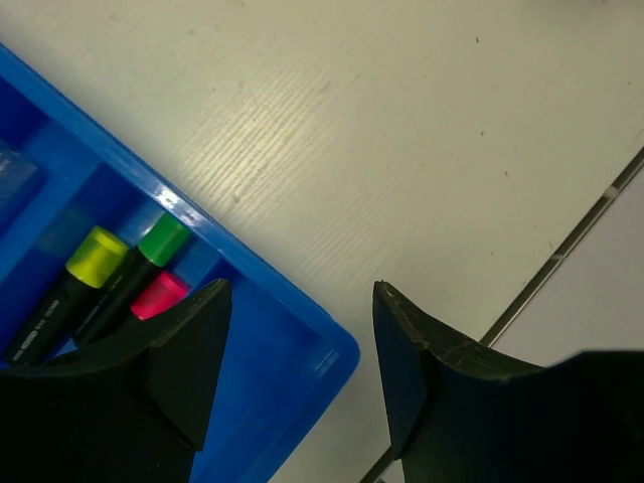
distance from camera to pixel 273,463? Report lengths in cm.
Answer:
20.0 centimetres
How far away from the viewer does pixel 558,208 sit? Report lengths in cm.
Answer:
29.7 centimetres
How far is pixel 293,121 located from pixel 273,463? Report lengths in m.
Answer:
0.216 metres
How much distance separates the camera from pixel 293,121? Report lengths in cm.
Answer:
28.1 centimetres
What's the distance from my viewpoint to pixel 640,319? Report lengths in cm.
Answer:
30.1 centimetres
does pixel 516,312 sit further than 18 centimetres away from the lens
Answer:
yes
